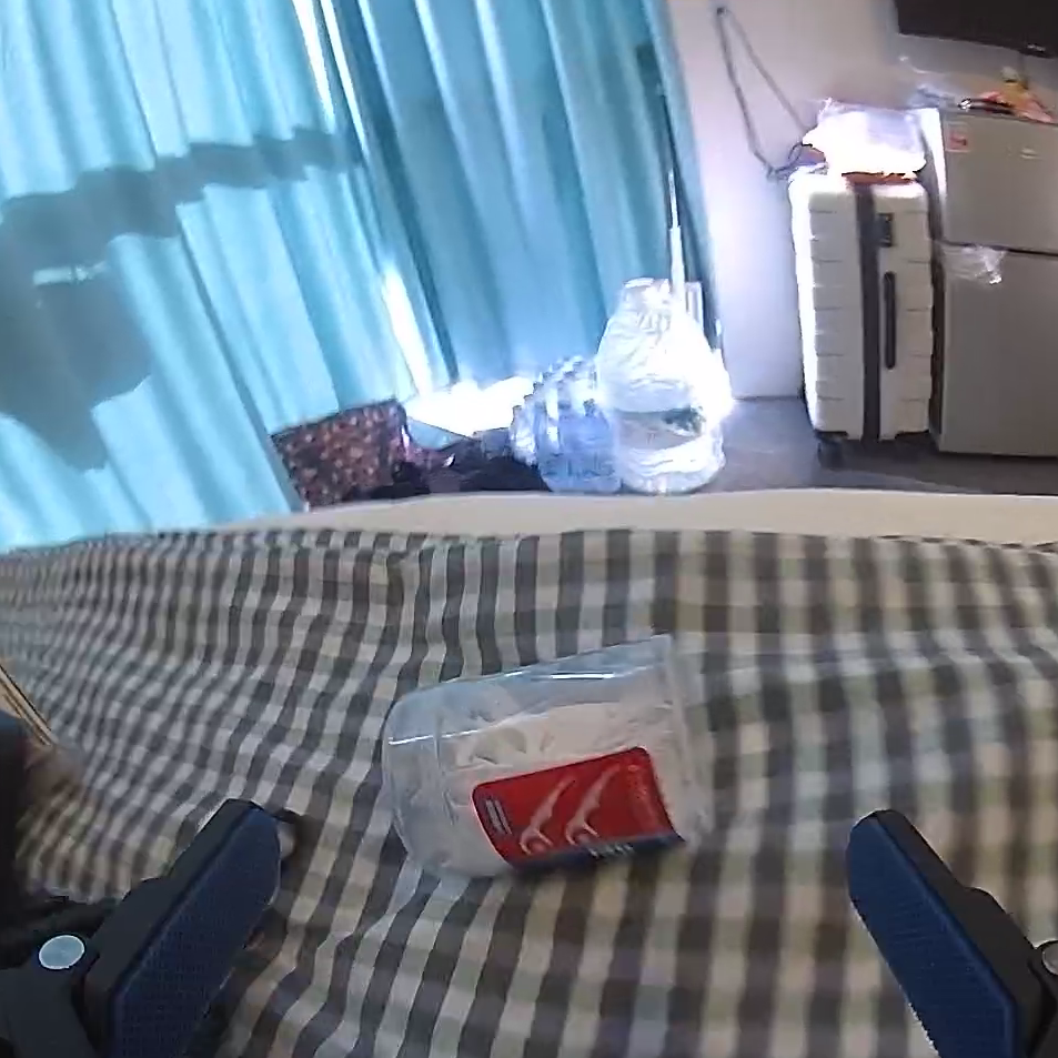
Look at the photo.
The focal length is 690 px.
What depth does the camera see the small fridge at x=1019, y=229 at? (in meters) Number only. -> 0.980
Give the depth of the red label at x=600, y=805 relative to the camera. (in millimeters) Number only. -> 171
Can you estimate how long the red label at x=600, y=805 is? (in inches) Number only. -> 1.9
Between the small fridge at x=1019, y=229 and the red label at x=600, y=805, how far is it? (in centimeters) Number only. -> 144.6
